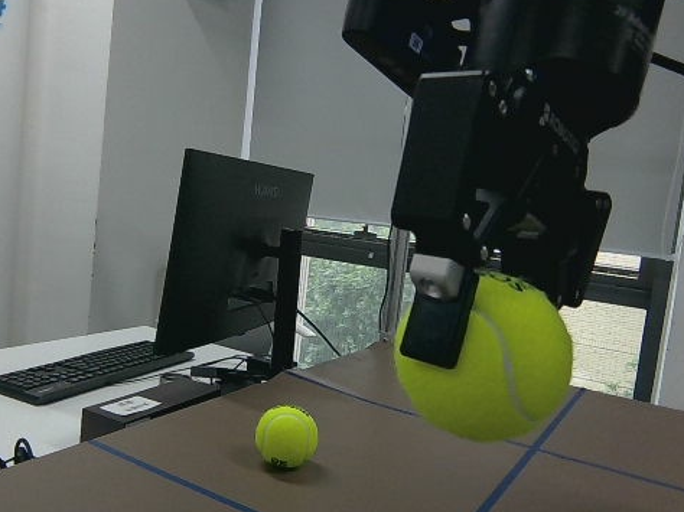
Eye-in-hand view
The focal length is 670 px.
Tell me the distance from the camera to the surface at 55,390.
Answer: 110.8 centimeters from the camera.
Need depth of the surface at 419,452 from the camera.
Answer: Depth: 82.4 centimeters.
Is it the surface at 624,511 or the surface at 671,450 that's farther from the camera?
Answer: The surface at 671,450 lies farther out.
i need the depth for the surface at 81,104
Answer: Roughly 218.1 centimeters from the viewpoint.
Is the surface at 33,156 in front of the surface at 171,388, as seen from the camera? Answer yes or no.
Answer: No.
